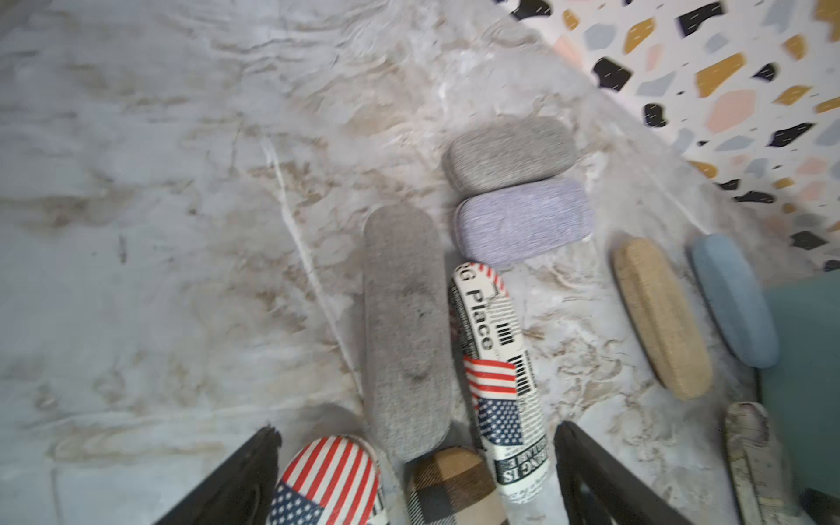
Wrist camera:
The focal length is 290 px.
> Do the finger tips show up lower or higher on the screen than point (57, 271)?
lower
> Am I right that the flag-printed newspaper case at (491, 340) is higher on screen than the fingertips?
yes
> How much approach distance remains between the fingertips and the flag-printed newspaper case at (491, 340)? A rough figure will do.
0.10 m
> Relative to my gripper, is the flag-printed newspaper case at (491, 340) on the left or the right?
right
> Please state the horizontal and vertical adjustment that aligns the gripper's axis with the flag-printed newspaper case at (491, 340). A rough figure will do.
0.05 m to the right, then 0.05 m down
